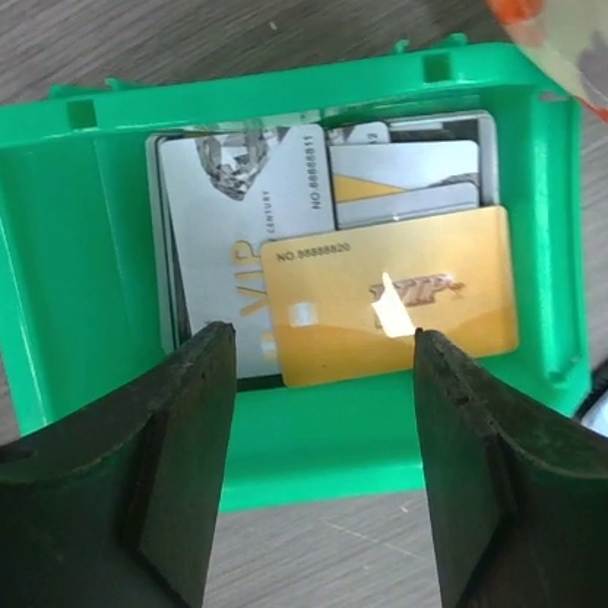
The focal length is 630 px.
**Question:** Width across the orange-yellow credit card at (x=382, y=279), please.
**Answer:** ~53 mm

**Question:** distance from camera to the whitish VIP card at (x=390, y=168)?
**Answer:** ~214 mm

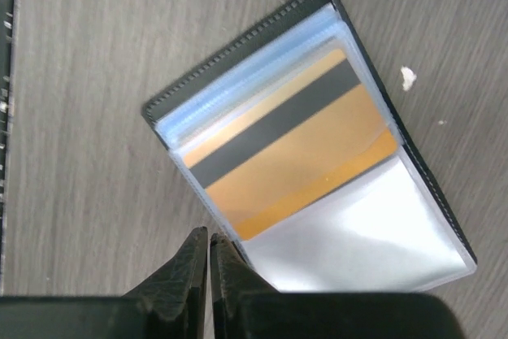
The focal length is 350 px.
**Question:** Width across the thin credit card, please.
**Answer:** ~54 mm

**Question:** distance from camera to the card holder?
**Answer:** ~160 mm

